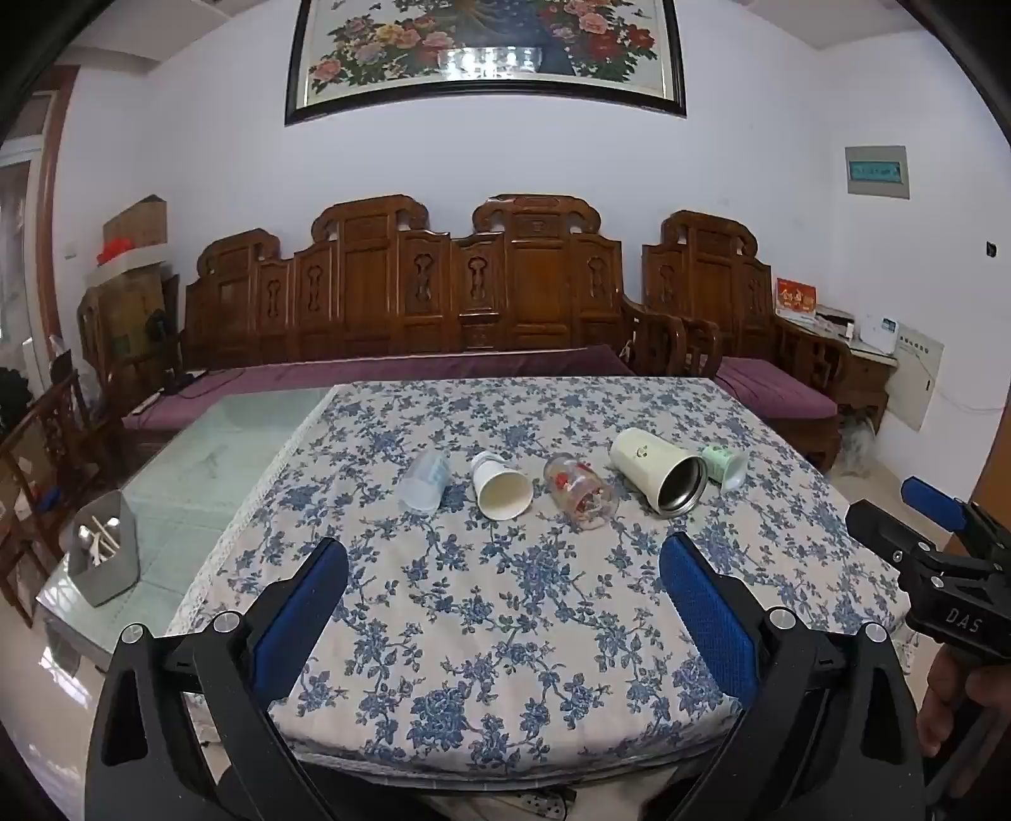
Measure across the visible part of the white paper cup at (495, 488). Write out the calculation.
True size ≈ 6.6 cm
Edge pixels: (479, 509), (512, 468)
Size in pixels = sqrt((512 - 479)^2 + (509 - 468)^2) = 53 px
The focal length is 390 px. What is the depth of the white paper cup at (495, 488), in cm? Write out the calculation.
Distance = focal length * true size / size in pixels = 390 * 6.6 / 53 = 48.6 cm
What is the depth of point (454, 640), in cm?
33.1
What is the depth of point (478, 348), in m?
1.534
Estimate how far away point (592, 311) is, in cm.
151.1
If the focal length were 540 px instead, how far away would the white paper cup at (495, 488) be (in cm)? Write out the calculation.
Distance = focal length * true size / size in pixels = 540 * 6.6 / 53 = 67.2 cm
